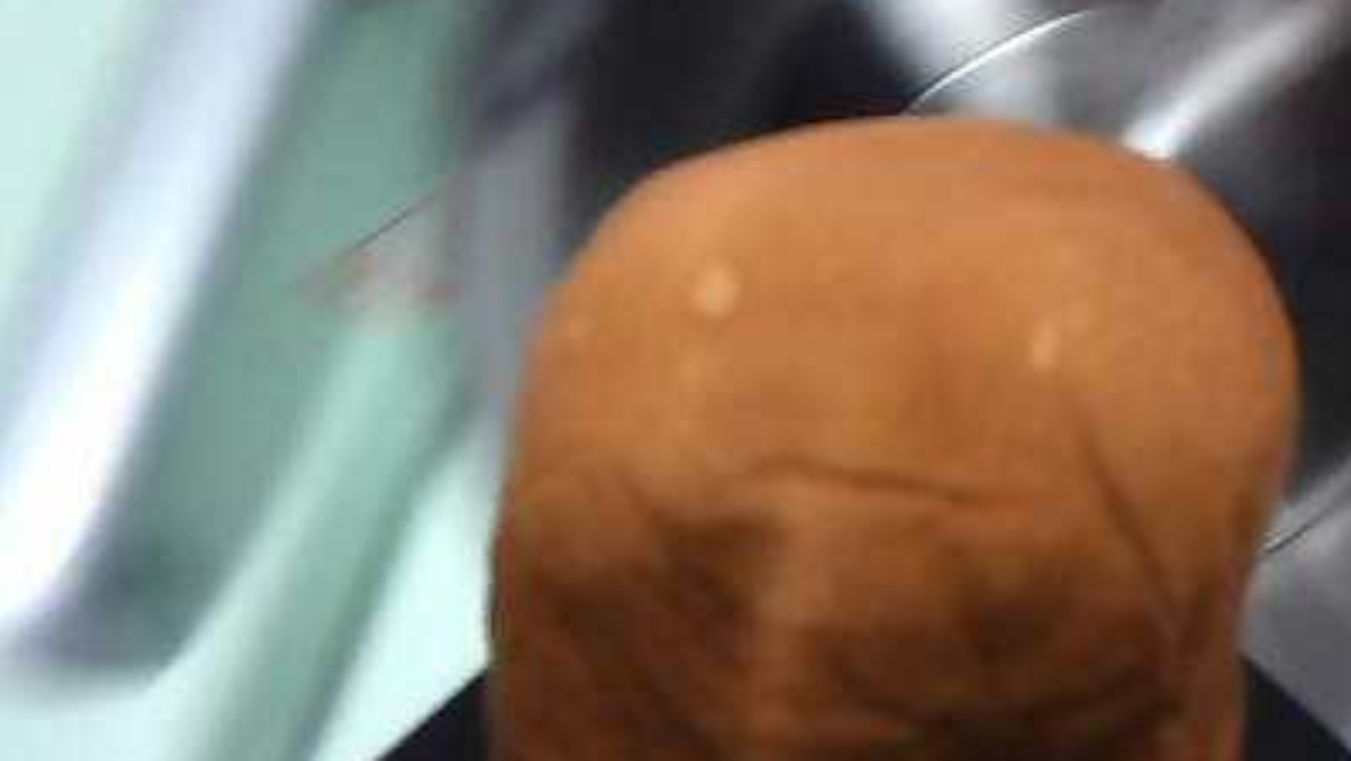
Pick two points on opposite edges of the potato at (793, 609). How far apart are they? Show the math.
True size: about 4.1 cm
Edges: (492, 609), (1240, 609)
Size in pixels = 1240 - 492 = 748 px
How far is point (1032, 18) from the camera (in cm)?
23.8
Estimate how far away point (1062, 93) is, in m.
0.24
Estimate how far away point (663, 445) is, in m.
0.08
